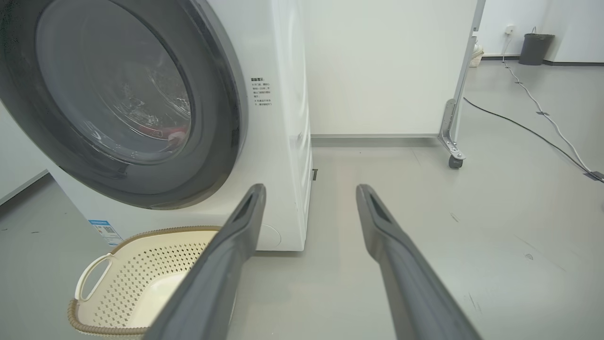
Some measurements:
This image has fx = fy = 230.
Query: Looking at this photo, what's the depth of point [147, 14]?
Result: That's 30.3cm.
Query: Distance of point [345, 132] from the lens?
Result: 101.5cm or so.
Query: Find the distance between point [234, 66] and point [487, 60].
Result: That's roughly 296.2cm.
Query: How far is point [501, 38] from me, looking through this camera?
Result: About 224.7cm.
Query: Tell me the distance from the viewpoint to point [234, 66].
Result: Looks like 32.6cm.
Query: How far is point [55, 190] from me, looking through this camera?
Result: It's roughly 94.8cm from the lens.
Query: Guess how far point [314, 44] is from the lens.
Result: Roughly 81.8cm.
